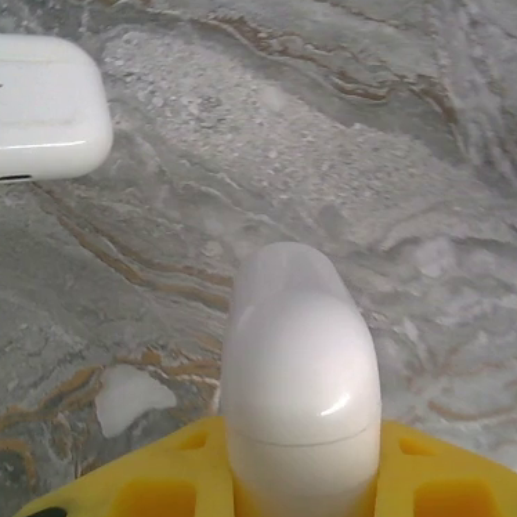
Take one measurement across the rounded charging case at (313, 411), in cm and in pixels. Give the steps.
Real size ~ 2.1 cm
Opposite edges: (220, 411), (380, 411)
Apparent size = 380 - 220 = 160 px
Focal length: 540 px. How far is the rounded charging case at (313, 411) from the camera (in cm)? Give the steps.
Distance from the camera = focal length * real size / apparent size = 540 * 2.1 / 160 = 7.1 cm
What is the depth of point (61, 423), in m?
0.14
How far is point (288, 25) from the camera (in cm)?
23.8
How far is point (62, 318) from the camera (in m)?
0.15
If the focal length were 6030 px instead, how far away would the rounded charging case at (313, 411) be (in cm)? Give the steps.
Distance from the camera = focal length * real size / apparent size = 6030 * 2.1 / 160 = 79.1 cm
